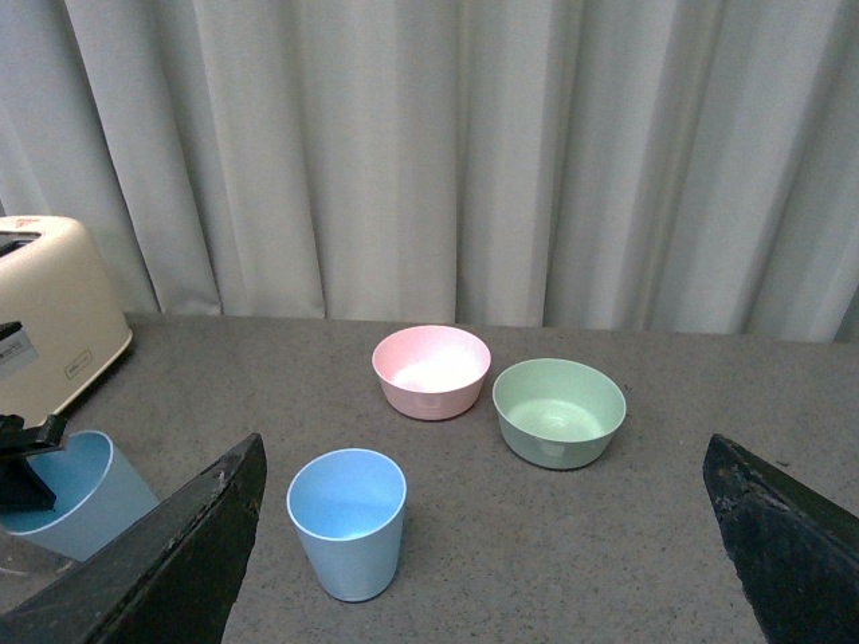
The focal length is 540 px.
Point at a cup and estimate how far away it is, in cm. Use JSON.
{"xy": [346, 495], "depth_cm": 39.5}
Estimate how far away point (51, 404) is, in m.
0.52
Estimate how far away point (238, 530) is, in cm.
8.7
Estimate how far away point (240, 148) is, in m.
0.58
